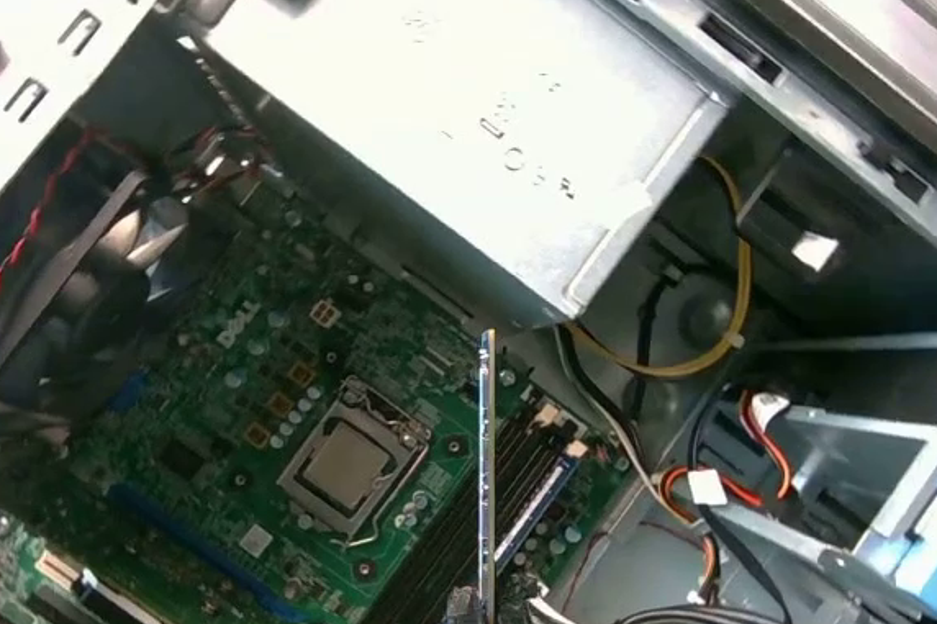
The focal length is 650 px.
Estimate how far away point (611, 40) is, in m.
0.185
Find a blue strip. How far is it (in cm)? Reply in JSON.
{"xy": [120, 493], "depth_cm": 30.7}
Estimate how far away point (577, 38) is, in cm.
18.4
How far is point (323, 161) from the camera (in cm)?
21.9
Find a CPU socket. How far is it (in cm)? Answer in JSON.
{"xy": [369, 444], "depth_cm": 31.7}
